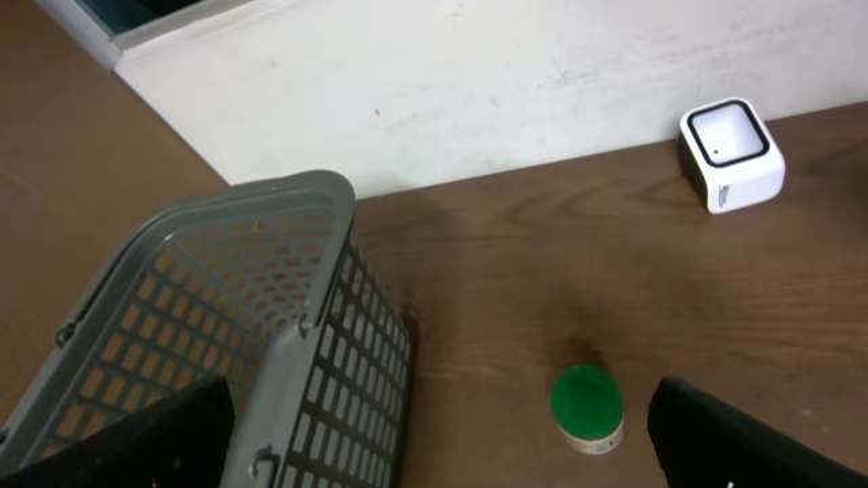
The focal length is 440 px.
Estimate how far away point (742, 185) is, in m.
0.520
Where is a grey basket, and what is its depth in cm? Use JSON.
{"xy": [239, 296], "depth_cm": 58.1}
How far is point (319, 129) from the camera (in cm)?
70.8
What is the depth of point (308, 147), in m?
0.739
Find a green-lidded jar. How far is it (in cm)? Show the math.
Location: (586, 393)
Edge pixels: (552, 409), (623, 409)
Apparent size = 623 - 552 = 71 px
True size ≈ 6.4 cm
Distance = focal length · true size / apparent size = 440 · 6.4 / 71 = 39.7 cm
